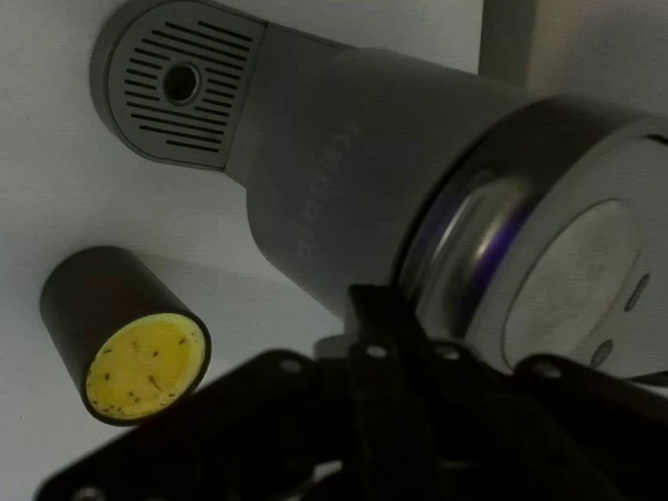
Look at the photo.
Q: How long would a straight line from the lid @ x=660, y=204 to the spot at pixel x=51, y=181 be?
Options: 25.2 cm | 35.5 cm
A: 35.5 cm
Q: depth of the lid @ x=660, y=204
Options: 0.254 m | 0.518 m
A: 0.254 m
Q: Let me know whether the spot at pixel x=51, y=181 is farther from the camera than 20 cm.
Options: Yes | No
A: Yes
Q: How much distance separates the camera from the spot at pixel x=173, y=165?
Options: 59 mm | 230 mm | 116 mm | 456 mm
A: 456 mm
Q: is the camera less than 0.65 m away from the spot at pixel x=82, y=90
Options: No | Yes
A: Yes
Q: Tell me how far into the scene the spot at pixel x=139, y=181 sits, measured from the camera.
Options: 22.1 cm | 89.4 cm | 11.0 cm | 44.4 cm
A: 44.4 cm
